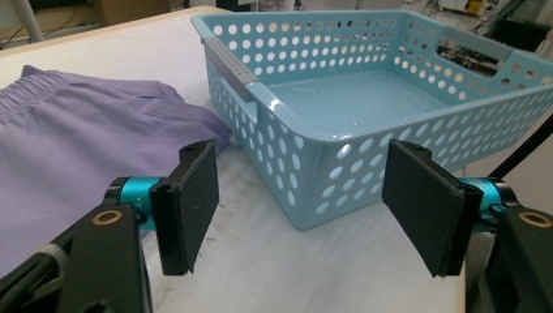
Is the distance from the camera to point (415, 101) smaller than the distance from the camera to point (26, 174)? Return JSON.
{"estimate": false}

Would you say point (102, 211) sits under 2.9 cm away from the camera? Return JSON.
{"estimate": false}

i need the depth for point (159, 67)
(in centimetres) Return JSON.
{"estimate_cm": 35.6}

